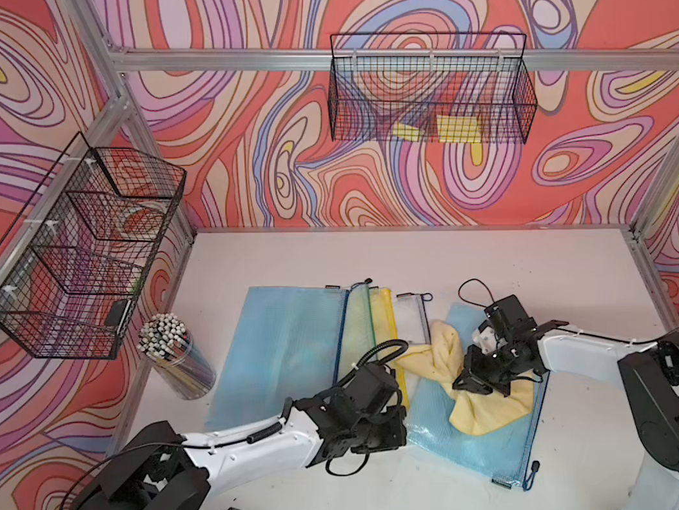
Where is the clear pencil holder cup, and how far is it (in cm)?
(166, 341), 80.9 cm
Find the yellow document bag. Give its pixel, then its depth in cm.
(383, 315), 105.2 cm
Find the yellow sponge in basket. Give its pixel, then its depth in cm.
(461, 124), 93.0 cm
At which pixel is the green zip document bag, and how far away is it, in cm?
(358, 337), 101.2 cm
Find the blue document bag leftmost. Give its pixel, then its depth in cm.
(282, 346), 101.3 cm
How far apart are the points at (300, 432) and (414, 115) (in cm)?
72.1
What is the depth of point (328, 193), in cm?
118.7
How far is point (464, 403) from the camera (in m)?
0.89
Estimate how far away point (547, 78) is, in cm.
97.9
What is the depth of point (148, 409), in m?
0.93
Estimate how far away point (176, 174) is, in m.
0.86
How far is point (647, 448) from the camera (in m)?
0.54
